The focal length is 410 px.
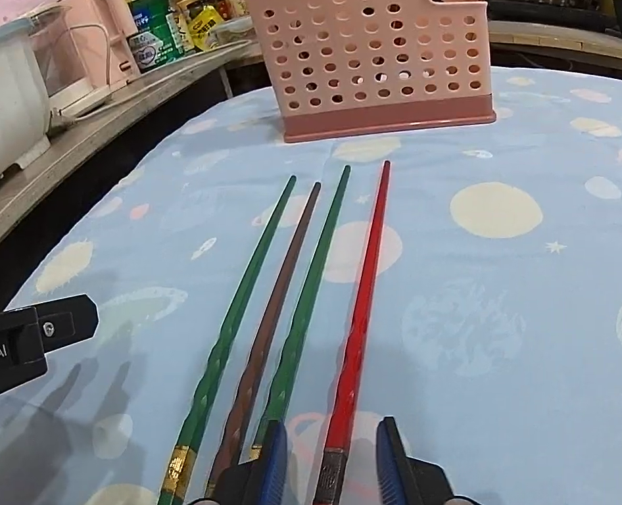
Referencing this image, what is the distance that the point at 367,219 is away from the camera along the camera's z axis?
22.8cm

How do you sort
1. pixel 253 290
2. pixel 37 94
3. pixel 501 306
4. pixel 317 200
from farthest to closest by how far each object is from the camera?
1. pixel 37 94
2. pixel 317 200
3. pixel 253 290
4. pixel 501 306

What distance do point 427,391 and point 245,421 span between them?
6.8 cm

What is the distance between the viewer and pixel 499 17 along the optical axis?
27.27 inches

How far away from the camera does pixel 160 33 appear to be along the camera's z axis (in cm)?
78.0

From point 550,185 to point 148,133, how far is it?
469 mm

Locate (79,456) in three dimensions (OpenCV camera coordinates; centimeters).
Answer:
(-10.8, 8.6, 14.7)

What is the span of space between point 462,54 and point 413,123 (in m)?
0.074

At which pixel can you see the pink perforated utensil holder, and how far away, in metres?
(369, 62), 0.298 metres

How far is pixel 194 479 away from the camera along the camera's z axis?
12.7cm

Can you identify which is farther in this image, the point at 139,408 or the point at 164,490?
the point at 139,408

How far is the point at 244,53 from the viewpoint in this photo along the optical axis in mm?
647

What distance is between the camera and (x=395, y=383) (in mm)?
141

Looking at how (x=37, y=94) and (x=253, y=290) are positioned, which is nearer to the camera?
(x=253, y=290)

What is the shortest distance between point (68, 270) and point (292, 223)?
0.191 meters

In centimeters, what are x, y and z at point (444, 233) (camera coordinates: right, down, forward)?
(6.8, -1.2, 20.4)

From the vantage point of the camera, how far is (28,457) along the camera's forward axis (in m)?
0.151

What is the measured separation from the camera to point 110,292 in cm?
24.1
